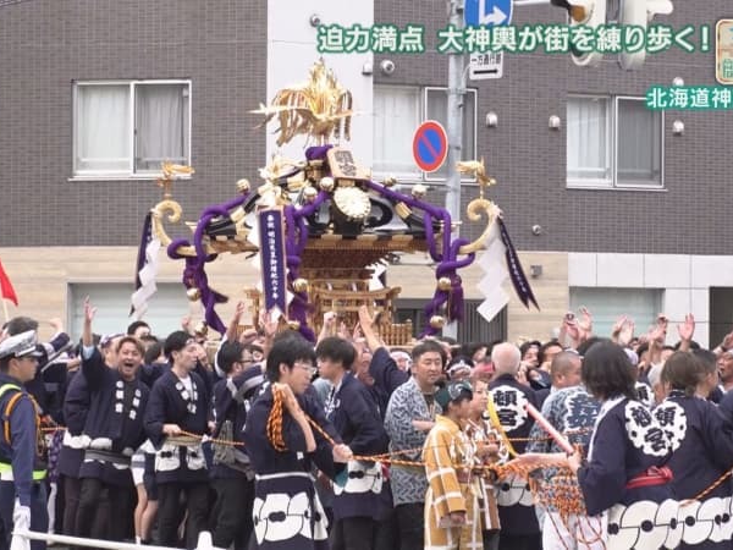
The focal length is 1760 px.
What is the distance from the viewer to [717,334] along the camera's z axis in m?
30.8

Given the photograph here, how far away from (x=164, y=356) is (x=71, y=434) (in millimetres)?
1176

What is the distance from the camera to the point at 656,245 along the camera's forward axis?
1158 inches

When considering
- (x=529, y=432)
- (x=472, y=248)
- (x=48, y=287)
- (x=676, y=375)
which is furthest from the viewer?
(x=48, y=287)

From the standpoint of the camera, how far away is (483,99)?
28197 mm

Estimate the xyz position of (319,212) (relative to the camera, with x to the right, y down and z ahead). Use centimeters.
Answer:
(-45, -60, 1685)

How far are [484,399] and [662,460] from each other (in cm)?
226

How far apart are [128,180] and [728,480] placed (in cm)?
1739

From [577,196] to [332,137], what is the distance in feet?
37.5

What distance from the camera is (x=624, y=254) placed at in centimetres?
2916

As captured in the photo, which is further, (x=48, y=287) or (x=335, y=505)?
(x=48, y=287)

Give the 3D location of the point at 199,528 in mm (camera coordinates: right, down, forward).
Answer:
(-1469, 2233, 15505)

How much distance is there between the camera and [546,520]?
12.5 m

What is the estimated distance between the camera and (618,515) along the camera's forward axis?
9.92 meters

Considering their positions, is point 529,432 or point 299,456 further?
point 529,432

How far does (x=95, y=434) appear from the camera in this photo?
50.6ft

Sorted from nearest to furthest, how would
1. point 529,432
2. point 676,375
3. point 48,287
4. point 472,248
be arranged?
point 676,375, point 529,432, point 472,248, point 48,287

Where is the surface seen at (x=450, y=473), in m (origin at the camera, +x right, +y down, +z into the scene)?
(0.55, 1.31, 11.58)

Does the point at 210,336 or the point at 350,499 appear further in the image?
the point at 210,336

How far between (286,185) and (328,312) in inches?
60.0

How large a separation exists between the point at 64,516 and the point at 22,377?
4.39m

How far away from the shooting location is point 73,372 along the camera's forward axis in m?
16.8

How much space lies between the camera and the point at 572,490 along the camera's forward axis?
455 inches
